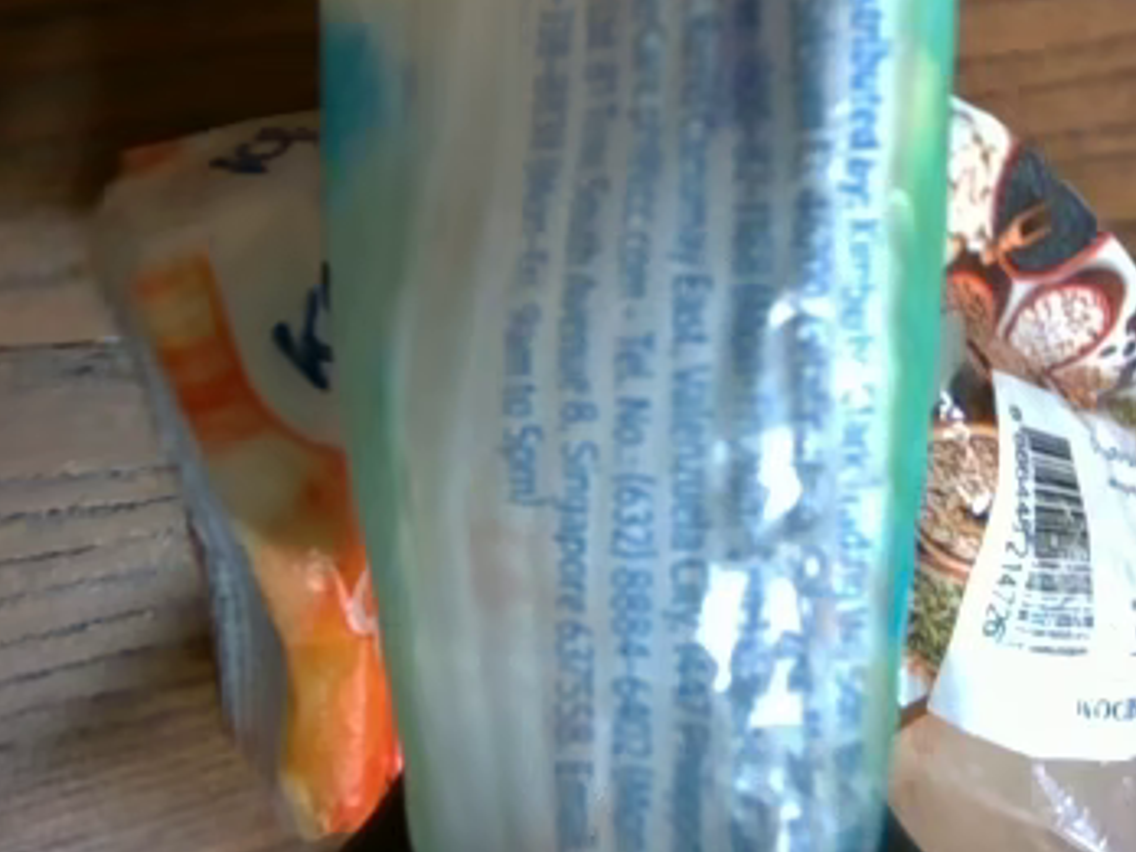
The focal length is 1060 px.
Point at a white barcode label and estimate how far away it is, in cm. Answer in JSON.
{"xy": [1059, 670], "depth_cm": 11.4}
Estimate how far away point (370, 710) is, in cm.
10.7
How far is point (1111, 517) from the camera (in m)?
0.12
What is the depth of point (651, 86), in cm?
5.3
